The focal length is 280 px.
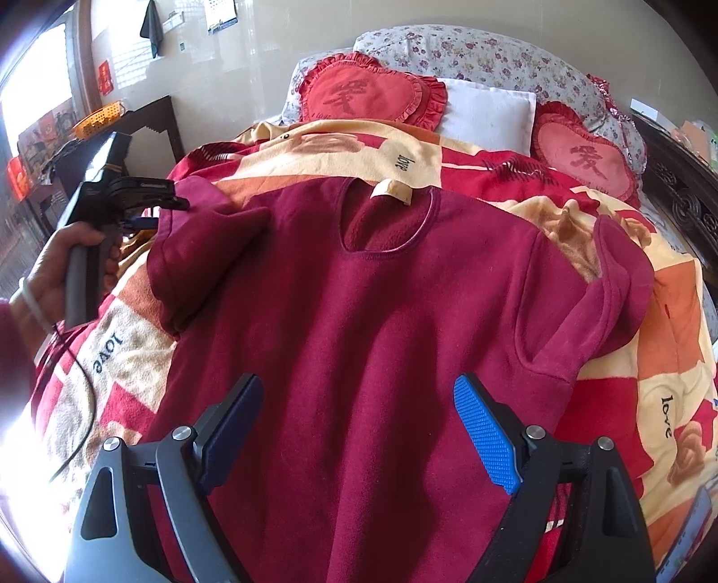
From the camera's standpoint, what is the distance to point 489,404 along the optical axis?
8.9cm

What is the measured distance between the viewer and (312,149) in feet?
1.177

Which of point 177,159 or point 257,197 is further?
point 177,159

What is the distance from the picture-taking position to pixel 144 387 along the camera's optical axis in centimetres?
19.5

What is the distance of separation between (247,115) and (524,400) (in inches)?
61.22

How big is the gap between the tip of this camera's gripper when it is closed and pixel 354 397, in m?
0.062

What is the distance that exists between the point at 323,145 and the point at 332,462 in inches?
15.60

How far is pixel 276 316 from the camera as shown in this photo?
21.1cm

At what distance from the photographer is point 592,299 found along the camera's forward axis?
15.8 cm

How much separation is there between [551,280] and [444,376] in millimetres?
128

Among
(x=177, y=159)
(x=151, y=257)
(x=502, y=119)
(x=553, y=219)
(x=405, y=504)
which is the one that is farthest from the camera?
(x=177, y=159)

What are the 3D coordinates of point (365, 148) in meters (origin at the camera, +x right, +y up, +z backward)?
(0.009, 0.218, -0.353)

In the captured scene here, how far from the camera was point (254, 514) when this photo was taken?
0.431 ft

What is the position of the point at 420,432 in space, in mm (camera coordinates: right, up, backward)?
(39, -86, -162)

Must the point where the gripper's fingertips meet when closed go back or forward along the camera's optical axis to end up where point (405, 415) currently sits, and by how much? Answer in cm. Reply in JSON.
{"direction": "forward", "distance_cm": 3.9}

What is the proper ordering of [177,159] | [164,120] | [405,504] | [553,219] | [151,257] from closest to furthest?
[405,504] → [151,257] → [553,219] → [164,120] → [177,159]

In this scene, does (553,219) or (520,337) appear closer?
(520,337)

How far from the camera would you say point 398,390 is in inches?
6.96

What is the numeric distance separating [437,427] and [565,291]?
0.158 metres

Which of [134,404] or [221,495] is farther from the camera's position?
[134,404]

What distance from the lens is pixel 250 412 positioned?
3.77 inches

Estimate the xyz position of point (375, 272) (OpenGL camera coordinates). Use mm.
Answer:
(13, 23, -216)

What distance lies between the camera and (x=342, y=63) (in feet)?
1.984

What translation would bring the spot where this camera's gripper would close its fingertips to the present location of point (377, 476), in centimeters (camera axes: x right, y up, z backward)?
(0.9, -6.8, -1.1)

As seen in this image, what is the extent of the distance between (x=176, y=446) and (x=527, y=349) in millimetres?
223

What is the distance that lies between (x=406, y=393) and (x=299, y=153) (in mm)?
353

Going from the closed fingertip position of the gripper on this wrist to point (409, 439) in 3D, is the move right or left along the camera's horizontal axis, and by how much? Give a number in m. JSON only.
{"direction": "right", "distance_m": 0.031}
